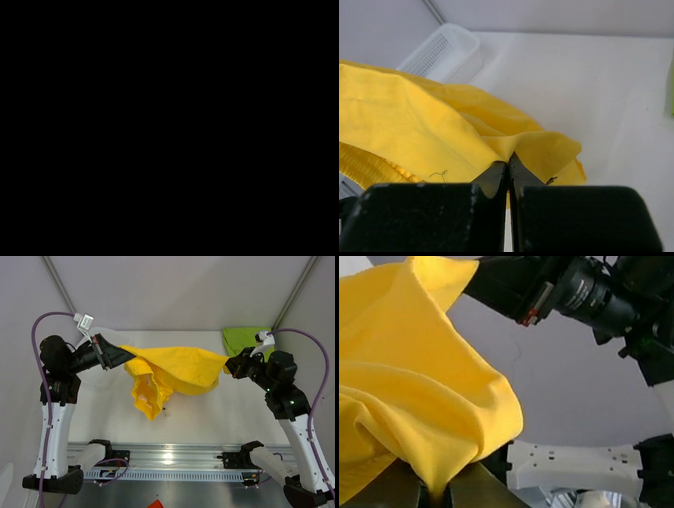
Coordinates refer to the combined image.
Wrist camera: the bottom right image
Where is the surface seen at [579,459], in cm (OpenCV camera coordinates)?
(10.6, 11.5, 68.0)

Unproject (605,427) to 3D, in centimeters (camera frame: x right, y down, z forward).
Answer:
(21.2, 9.8, 100.6)

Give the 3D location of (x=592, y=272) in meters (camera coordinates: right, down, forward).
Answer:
(0.084, -0.109, 0.453)

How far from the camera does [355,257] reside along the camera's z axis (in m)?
0.830

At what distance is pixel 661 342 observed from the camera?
489 millimetres

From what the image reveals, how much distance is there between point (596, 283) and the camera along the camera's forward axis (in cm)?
45.6

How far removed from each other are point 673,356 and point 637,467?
8.76 inches

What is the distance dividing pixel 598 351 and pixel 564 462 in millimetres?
322

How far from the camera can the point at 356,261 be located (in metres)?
0.830

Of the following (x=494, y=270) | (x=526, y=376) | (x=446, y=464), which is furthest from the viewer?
(x=526, y=376)

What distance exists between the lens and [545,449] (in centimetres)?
69.9

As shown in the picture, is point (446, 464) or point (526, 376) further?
point (526, 376)

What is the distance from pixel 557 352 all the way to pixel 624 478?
358 mm

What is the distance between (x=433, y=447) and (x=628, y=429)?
0.932 metres

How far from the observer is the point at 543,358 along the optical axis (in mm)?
962

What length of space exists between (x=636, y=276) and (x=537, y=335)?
0.495m

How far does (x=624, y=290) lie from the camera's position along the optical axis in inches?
18.57

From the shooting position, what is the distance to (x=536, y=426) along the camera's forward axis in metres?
1.047

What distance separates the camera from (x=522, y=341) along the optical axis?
0.955 m

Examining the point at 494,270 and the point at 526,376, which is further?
the point at 526,376

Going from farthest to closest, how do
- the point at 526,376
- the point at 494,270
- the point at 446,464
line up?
the point at 526,376, the point at 494,270, the point at 446,464
